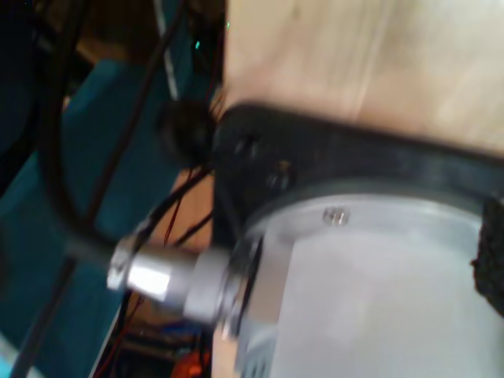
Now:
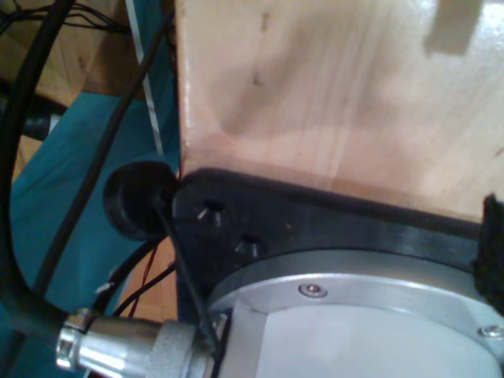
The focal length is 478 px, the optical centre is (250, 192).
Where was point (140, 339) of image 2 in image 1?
[183, 260]
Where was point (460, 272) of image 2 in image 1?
[470, 195]
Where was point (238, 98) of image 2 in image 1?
[277, 32]
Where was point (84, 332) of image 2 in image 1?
[134, 251]
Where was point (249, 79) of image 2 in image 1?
[289, 12]
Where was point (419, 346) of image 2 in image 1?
[431, 260]
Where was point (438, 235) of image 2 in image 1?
[451, 161]
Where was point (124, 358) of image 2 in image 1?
[169, 276]
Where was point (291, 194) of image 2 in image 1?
[321, 124]
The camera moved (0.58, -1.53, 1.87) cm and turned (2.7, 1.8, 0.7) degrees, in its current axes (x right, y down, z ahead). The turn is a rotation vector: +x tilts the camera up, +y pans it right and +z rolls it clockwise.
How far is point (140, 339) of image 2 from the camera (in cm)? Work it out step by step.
In image 1: (183, 260)
Lens distortion: small
Corrected for the turn = (183, 260) rotated by (-2.7, -1.8, -0.7) degrees = (168, 284)
Disparity in y = 284 - 339 = -55 px
Pixels from centre = 284 - 192 = 92 px
Depth = (focal length * move down - pixels from centre * move ahead) / disparity = (478 * (-1.53) - 92 * 1.87) / (-55) = (-731.34 - 172.04) / (-55) = -903.38 / (-55) = 16.4 cm
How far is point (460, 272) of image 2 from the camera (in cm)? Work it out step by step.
In image 1: (470, 195)
Lens distortion: small
Corrected for the turn = (470, 195) rotated by (-2.7, -1.8, -0.7) degrees = (452, 215)
Disparity in y = 215 - 272 = -57 px
Pixels from centre = 215 - 192 = 23 px
Depth = (focal length * move down - pixels from centre * move ahead) / disparity = (478 * (-1.53) - 23 * 1.87) / (-57) = (-731.34 - 43.01) / (-57) = -774.35 / (-57) = 13.6 cm
